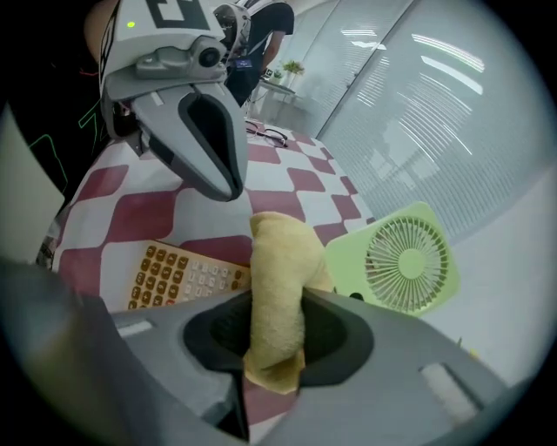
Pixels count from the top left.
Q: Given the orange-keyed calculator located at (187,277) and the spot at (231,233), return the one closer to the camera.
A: the orange-keyed calculator located at (187,277)
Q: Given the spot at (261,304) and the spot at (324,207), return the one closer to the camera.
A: the spot at (261,304)
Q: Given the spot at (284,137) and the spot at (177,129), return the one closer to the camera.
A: the spot at (177,129)
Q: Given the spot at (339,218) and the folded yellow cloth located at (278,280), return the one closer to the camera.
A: the folded yellow cloth located at (278,280)
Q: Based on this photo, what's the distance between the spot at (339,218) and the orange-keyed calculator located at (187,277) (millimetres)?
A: ~246 millimetres
